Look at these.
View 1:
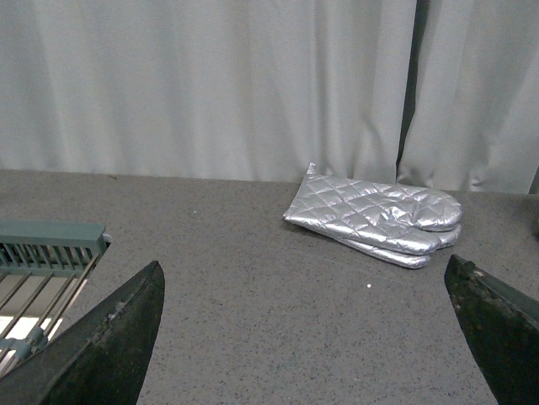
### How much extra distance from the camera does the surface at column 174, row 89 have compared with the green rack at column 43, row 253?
Approximately 3.0 inches.

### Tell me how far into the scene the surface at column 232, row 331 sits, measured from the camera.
Approximately 14.9 inches.

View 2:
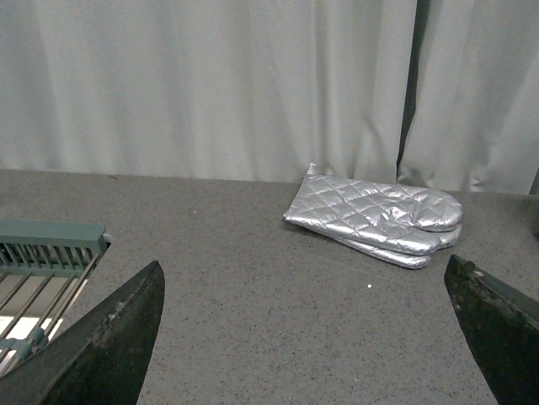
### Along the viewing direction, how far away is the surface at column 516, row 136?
Approximately 23.1 inches.

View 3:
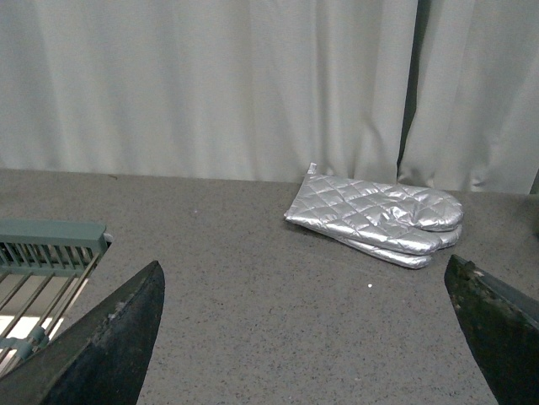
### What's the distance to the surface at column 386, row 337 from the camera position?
Approximately 14.9 inches.

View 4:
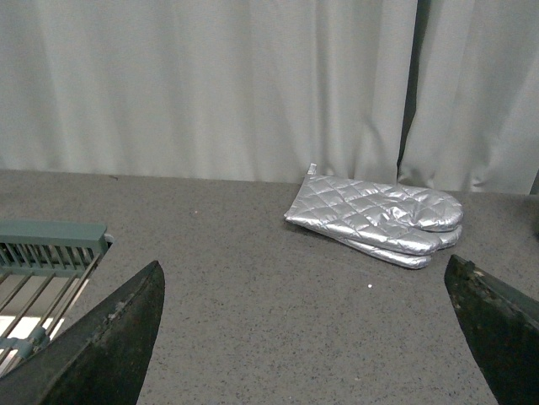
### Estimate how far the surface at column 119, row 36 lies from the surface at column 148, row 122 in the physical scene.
Approximately 5.6 inches.

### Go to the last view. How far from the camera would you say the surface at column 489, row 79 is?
Approximately 21.8 inches.

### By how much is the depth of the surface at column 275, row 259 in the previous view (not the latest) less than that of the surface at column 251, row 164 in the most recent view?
6.4 inches.

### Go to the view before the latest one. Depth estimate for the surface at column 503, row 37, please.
Approximately 20.4 inches.

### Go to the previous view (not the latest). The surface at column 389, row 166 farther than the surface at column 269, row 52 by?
Approximately 3.3 inches.

